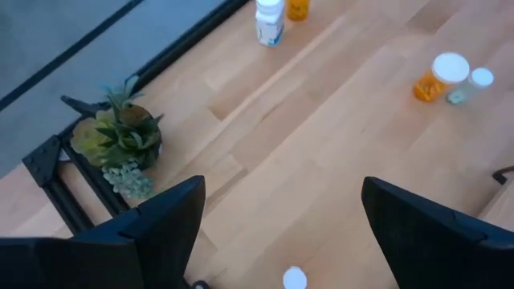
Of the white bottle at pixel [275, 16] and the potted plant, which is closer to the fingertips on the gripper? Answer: The potted plant
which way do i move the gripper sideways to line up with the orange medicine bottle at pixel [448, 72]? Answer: Right
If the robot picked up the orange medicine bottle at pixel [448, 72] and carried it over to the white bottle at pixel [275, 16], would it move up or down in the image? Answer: Up
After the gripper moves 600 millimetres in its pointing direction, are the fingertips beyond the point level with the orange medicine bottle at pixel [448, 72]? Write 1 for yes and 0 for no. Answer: 1
